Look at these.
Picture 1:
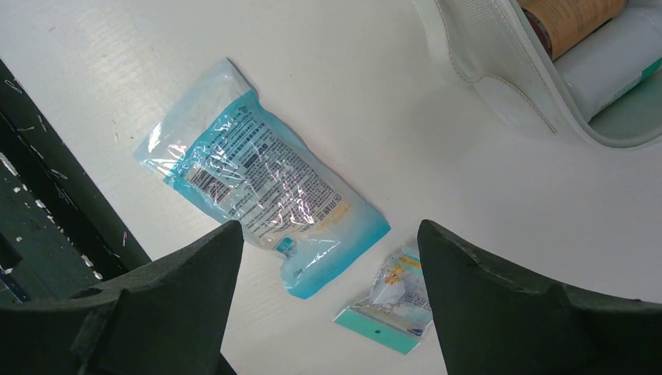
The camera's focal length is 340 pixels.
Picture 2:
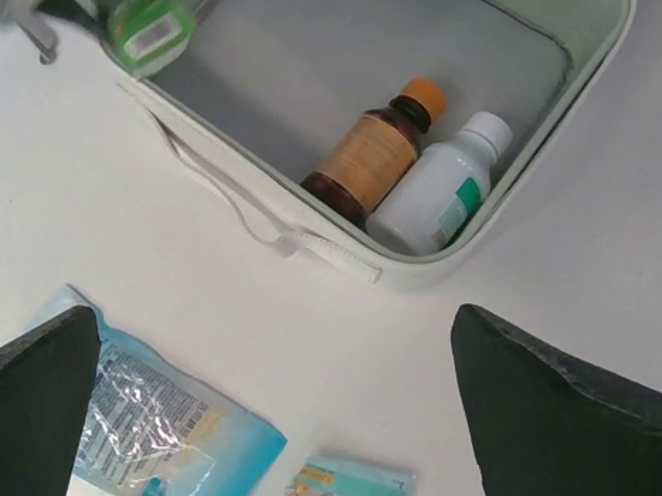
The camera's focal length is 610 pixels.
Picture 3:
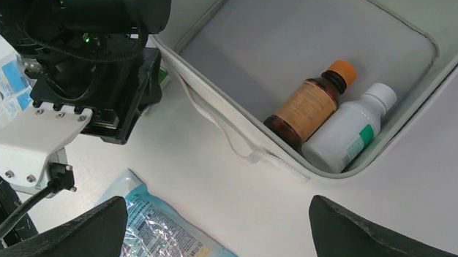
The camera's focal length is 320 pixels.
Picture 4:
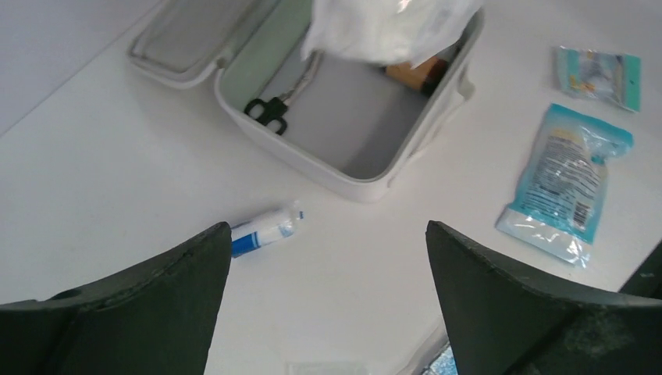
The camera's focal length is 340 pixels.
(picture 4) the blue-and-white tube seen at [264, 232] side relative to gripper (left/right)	left
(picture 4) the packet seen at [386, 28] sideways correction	3.4 cm right
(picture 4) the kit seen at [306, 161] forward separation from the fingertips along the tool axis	15.9 cm
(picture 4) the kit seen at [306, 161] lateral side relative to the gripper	left
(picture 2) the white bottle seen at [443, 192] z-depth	34.6 cm
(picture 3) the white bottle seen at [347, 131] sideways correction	12.0 cm right
